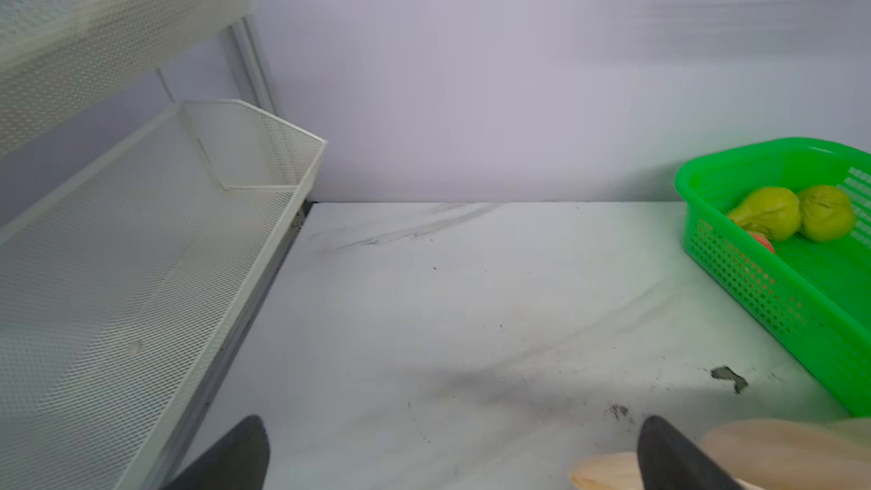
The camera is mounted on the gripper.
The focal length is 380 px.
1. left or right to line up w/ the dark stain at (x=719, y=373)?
right
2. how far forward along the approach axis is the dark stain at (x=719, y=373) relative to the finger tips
215mm
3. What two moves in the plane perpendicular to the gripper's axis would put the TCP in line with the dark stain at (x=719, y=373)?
269mm right; 210mm down
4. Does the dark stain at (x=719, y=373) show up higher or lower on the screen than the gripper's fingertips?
higher
